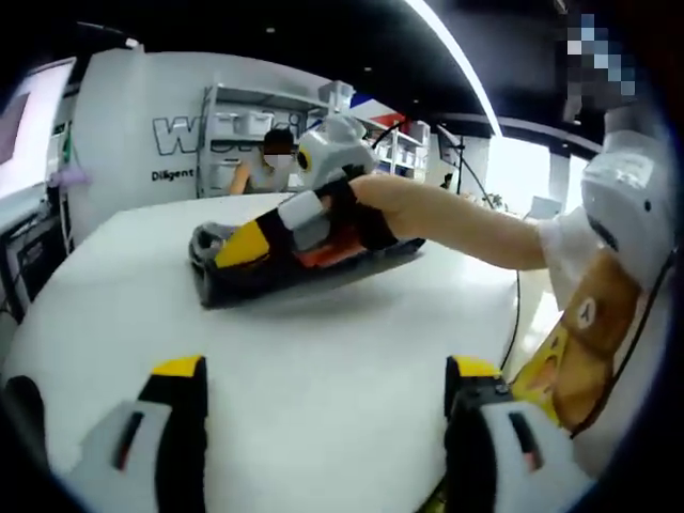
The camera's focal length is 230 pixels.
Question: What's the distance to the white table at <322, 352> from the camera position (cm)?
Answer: 15.4 cm or so.

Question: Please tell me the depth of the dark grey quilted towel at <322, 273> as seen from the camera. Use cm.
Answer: The dark grey quilted towel at <322, 273> sits about 28.0 cm away.

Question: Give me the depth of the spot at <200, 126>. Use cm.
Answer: Approximately 213.2 cm.

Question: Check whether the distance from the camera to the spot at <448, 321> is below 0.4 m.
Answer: yes

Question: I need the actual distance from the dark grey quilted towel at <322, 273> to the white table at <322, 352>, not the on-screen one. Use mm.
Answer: Estimated: 136 mm.

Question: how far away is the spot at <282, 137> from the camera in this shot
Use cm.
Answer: 146.3 cm, roughly.

